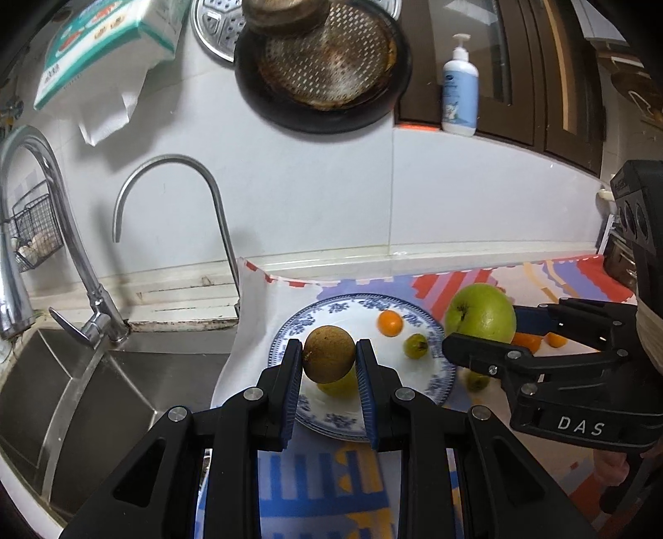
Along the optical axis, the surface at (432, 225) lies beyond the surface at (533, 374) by 12in.
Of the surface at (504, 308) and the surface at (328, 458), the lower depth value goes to the surface at (504, 308).
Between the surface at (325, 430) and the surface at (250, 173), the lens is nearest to the surface at (325, 430).
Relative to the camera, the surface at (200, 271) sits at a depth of 15in.
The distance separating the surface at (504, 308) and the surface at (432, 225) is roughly 12in.
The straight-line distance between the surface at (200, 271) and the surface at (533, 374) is 17in.
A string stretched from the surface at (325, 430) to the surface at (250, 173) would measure 13in.
